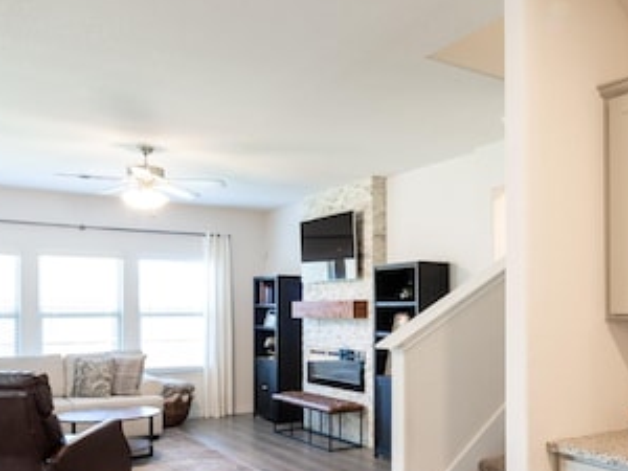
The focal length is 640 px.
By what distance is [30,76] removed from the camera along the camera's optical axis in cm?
424

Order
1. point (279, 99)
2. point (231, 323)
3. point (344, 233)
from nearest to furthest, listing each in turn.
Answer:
point (279, 99), point (344, 233), point (231, 323)

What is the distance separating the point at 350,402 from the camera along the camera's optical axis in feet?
21.2

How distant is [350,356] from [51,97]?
373 centimetres

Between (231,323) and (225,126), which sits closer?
(225,126)

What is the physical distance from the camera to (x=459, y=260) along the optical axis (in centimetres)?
566

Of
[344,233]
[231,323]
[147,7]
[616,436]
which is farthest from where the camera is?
[231,323]

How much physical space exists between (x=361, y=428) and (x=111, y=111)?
150 inches

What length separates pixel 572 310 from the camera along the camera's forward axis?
2.36 meters

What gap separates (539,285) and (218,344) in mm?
7057

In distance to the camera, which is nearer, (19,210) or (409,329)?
(409,329)

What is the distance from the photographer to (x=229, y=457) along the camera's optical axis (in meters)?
6.25

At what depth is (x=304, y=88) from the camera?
4.21 m

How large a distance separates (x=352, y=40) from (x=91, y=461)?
3251mm

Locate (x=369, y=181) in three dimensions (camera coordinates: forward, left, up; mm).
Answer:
(6856, -619, 558)

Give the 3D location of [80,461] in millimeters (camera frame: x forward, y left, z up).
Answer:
(4451, 1512, -1518)

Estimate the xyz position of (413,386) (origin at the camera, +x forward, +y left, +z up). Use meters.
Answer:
(3.26, -0.52, -0.79)

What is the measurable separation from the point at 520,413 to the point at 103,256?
7.16 metres

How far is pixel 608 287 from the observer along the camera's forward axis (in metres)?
2.45

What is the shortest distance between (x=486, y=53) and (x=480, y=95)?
1.99 feet

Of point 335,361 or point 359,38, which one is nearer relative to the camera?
point 359,38

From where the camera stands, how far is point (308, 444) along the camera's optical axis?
672 centimetres

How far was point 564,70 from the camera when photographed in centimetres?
244
